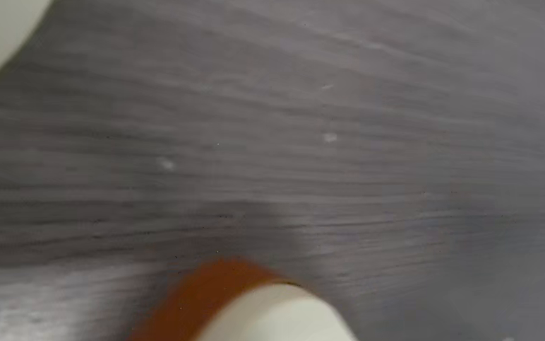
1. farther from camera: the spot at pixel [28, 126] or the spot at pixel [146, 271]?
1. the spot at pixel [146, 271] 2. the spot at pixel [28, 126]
1
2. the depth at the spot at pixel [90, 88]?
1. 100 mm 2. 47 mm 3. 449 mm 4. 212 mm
1
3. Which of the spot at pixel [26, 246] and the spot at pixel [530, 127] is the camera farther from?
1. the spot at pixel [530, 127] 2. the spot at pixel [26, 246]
1
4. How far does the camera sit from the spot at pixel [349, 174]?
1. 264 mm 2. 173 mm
2
